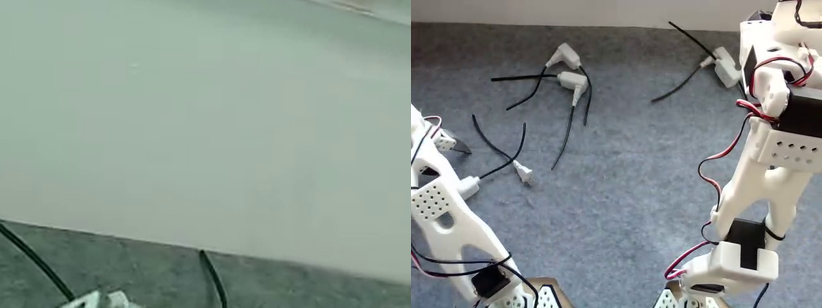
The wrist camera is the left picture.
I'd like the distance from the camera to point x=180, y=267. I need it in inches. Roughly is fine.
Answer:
20 inches.
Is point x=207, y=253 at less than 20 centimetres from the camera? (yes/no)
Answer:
No.
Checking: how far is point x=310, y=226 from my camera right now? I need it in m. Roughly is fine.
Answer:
0.53 metres.
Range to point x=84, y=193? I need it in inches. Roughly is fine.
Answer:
19 inches.
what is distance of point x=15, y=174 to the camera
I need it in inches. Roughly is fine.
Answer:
18 inches.
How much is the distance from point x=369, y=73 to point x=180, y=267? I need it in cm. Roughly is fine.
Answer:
20 centimetres.
